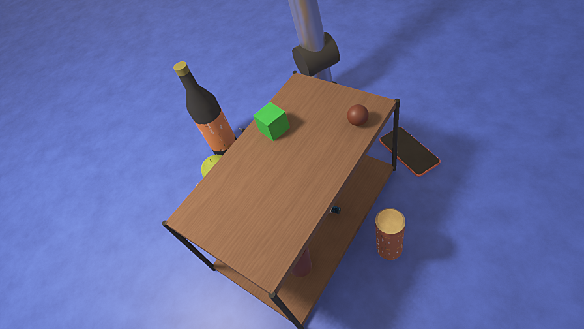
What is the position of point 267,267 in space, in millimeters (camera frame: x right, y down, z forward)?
(-37, 156, 529)

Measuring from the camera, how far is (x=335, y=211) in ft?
2.558

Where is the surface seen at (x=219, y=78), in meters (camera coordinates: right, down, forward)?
(-0.251, -0.299, 1.219)

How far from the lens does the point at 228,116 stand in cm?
109.5

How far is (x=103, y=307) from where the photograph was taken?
31.54 inches

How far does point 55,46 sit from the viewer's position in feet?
5.348

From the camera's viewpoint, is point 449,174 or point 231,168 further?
point 449,174

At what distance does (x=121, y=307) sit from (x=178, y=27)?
1153 mm

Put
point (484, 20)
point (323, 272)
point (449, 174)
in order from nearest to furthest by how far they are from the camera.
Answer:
point (323, 272)
point (449, 174)
point (484, 20)

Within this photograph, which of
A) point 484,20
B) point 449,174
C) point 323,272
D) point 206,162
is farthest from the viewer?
point 484,20

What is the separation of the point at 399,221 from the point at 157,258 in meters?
0.578

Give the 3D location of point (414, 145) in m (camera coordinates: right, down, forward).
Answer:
(0.306, -0.047, 0.875)

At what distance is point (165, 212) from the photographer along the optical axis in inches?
36.38

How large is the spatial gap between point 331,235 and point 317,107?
28.2 cm

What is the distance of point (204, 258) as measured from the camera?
29.33 inches

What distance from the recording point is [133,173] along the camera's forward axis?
1033 mm

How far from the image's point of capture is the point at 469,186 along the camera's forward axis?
2.590ft

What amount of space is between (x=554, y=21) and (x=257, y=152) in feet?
3.314

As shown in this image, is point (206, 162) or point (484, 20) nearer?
point (206, 162)

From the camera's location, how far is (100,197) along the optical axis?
100.5 cm

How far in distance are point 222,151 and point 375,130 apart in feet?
1.534

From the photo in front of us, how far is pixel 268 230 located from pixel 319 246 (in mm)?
230
